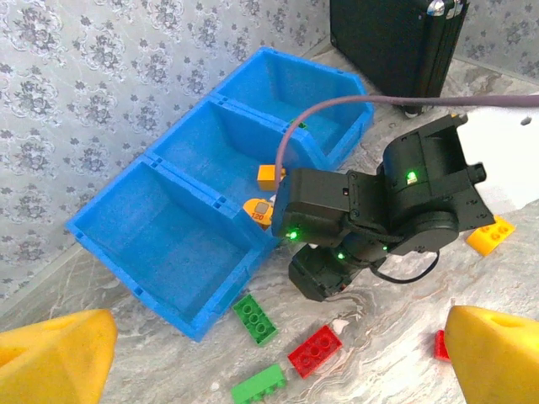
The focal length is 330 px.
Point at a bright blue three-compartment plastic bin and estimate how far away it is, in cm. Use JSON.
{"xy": [169, 226], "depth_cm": 56.5}
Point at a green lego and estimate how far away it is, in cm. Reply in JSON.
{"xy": [251, 390], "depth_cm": 38.6}
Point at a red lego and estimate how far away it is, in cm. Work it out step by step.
Location: (317, 349)
Opposite edges: (296, 368), (334, 335)
Apparent size = sqrt((334 - 296)^2 + (368 - 335)^2) = 50 px
Actual size: about 6.2 cm
Distance from the camera = focal length * actual size / apparent size = 330 * 6.2 / 50 = 40.9 cm
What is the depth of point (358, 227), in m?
0.267
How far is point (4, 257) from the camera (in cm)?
52.3
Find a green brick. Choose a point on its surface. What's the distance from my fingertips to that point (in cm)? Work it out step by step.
Where the fingertips would meet: pixel (278, 326), depth: about 9.3 cm
Green brick: pixel (253, 317), depth: about 45.1 cm
Forward = object depth - fingertip depth = 45.1 - 9.3 = 35.8 cm
Right of the fingertips: about -2.8 cm
Down from the fingertips: about 12.2 cm
Total distance = sqrt(forward^2 + right^2 + down^2) = sqrt(35.8^2 + (-2.8)^2 + 12.2^2) = 37.9 cm
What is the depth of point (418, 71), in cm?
51.8
